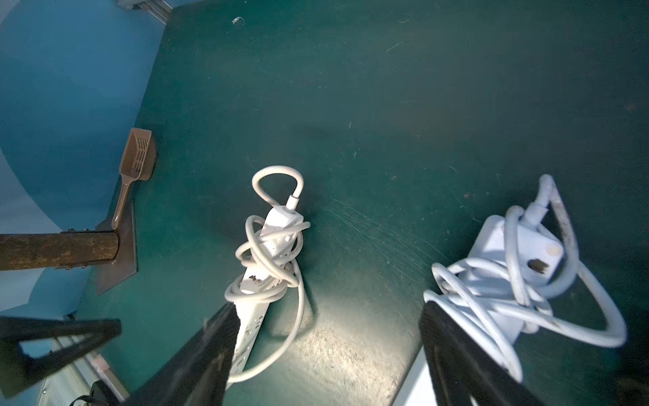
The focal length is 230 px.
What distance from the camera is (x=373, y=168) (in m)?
0.275

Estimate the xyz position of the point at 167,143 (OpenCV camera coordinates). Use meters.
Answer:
(-0.322, -0.091, 0.465)

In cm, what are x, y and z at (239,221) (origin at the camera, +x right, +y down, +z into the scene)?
(-12.9, 4.2, 34.7)

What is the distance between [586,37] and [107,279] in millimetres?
801

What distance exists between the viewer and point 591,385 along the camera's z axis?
0.574ft

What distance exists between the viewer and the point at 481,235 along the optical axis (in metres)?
0.190

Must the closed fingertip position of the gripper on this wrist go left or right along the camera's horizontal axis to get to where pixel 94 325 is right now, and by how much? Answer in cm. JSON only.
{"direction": "left", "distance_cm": 19.1}

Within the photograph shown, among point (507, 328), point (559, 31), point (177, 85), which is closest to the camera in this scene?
point (507, 328)

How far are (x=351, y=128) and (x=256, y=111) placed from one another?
0.171 m

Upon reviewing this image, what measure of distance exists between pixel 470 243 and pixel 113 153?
73.8cm

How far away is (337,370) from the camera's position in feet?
0.834

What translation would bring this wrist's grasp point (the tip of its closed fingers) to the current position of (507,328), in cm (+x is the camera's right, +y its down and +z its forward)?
(13.0, 4.1, 6.8)

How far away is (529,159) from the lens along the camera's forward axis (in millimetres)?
213

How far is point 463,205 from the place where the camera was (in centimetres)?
22.9

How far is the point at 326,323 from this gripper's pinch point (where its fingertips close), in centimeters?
19.6

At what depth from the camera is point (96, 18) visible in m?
0.479

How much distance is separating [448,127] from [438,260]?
0.132 metres

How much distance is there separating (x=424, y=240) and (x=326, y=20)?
32.2 cm

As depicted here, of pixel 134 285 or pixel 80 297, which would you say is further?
pixel 80 297

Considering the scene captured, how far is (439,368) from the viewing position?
0.075 metres

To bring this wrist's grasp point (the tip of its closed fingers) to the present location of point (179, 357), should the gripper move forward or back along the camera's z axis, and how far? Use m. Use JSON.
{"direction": "back", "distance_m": 0.023}

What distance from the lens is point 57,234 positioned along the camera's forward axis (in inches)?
15.83

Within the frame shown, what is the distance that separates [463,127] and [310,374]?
1.019 feet

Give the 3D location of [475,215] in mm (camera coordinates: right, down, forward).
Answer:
(148, 22, 224)

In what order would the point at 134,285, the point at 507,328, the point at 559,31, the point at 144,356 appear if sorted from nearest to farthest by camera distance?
the point at 507,328, the point at 559,31, the point at 144,356, the point at 134,285

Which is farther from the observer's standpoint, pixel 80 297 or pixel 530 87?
pixel 80 297

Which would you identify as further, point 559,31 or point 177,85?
point 177,85
